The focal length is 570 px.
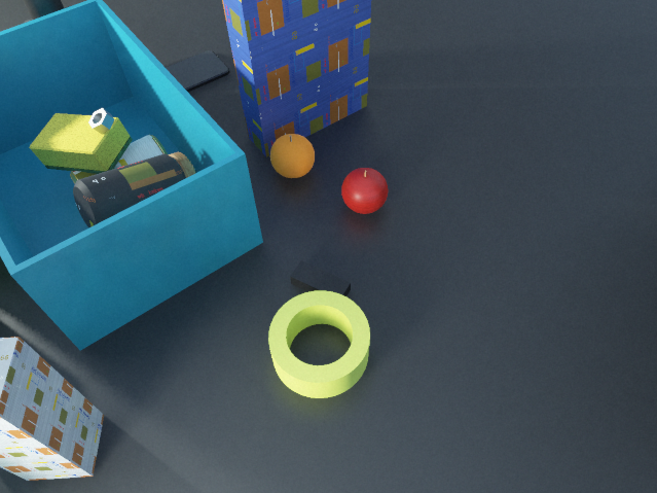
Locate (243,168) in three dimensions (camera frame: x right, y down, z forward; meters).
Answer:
(-0.097, -0.089, 0.652)

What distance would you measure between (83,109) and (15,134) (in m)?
0.103

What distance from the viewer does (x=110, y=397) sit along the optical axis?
25.88 inches

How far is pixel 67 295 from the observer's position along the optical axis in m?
0.617

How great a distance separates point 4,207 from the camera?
0.811 m

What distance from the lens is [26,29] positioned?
2.565 ft

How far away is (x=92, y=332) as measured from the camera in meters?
0.683

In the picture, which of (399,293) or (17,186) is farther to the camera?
(17,186)

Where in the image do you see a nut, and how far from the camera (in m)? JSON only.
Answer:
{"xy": [101, 120], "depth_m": 0.727}

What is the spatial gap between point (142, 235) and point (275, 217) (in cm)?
21.9

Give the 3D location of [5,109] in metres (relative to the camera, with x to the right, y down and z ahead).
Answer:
(-0.459, -0.195, 0.837)

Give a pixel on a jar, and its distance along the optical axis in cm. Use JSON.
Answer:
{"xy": [128, 185], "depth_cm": 67.0}

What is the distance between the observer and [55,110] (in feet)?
2.896

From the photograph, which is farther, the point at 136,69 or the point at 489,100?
the point at 489,100

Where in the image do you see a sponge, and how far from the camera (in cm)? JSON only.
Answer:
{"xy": [80, 144], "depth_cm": 73.6}

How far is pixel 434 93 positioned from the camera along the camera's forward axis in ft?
3.105

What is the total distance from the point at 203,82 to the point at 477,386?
2.154 feet

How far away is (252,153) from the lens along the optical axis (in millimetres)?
873

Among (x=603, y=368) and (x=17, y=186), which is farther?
(x=17, y=186)

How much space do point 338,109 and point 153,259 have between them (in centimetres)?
39.1
